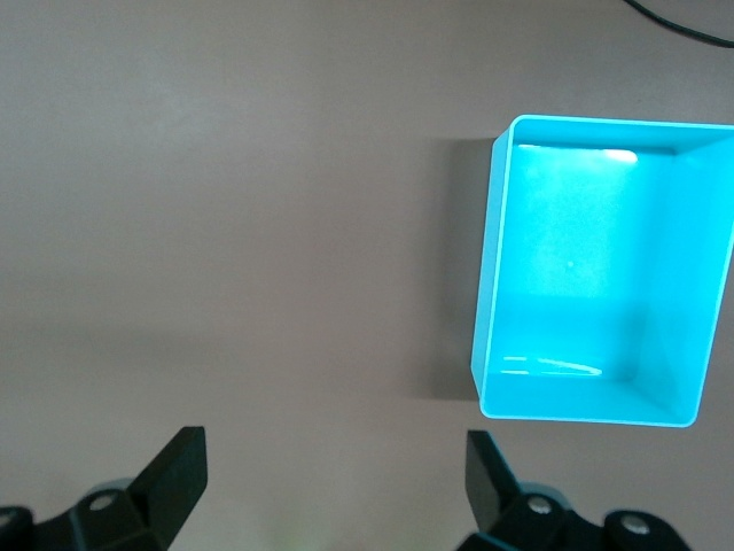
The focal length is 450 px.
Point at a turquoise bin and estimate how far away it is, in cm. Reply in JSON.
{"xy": [608, 249], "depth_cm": 54.9}
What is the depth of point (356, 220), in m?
0.551
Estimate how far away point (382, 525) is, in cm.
62.8
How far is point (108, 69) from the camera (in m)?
0.523
